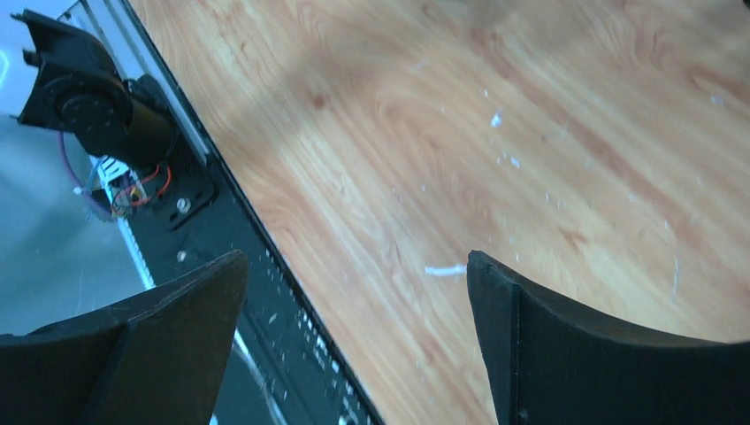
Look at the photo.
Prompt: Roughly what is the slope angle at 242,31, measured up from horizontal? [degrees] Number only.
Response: 0

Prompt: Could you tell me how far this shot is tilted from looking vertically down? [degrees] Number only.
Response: 21

